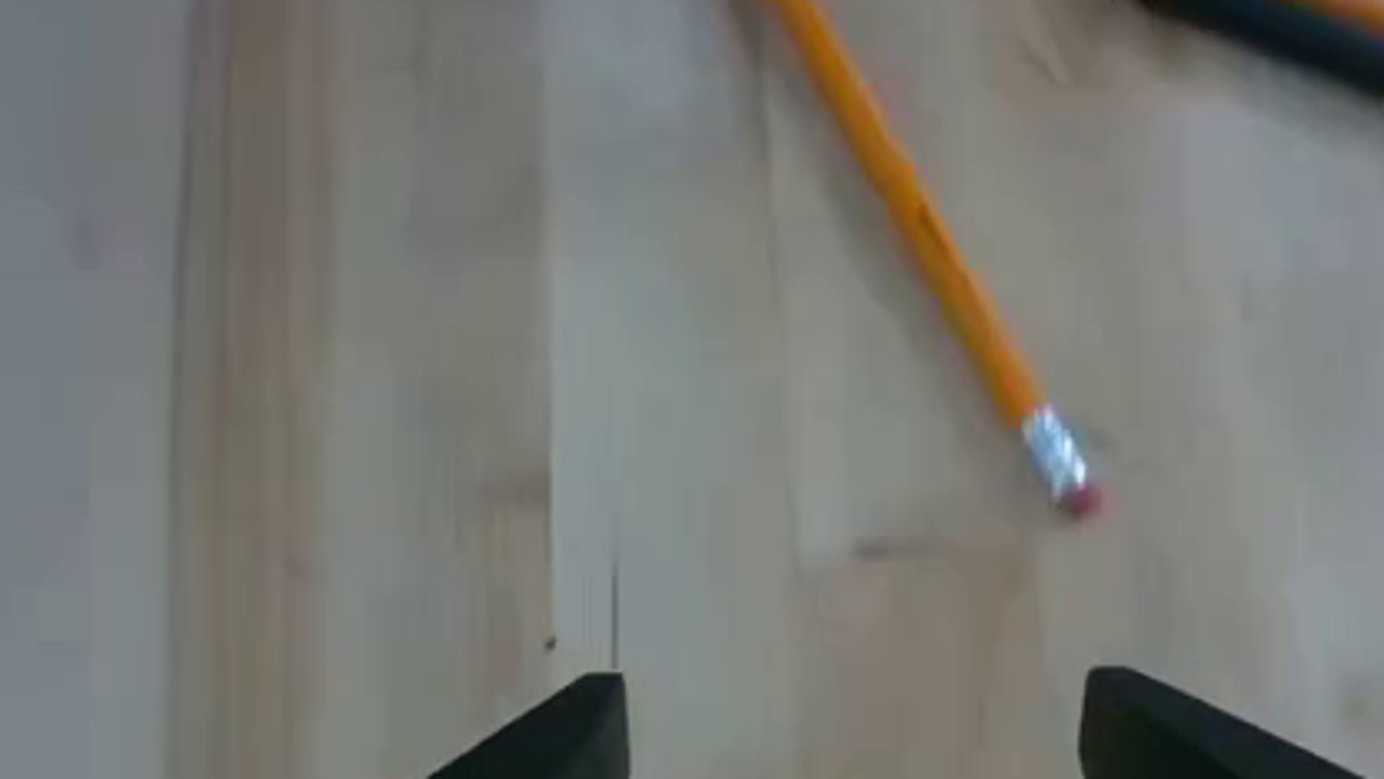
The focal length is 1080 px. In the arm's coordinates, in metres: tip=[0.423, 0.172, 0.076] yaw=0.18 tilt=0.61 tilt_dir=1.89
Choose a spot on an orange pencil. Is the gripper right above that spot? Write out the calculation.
Orange pencil: pixel (1016, 394)
Where the gripper would land: (882, 765)
Gap right in the image ≈ 0.026 m
Gap up in the image ≈ 0.067 m
Image right, in the arm's axes = (cos(yaw), sin(yaw)) = (cos(0.18), sin(0.18)) = (0.984, 0.179)
Image up, in the arm's axes = (-sin(yaw), cos(yaw)) = (-0.179, 0.984)
Move = gap right * image right + gap up * image up = 0.026 * (0.984, 0.179) + 0.067 * (-0.179, 0.984) = (0.014, 0.071) m
New position = tip + move = (0.423, 0.172) + (0.014, 0.071) = (0.437, 0.243) m
Distance to move = sqrt(0.014^2 + 0.071^2) = 0.072 m
Lined up (within 0.02 m)? 0.072 >= 0.02, so no
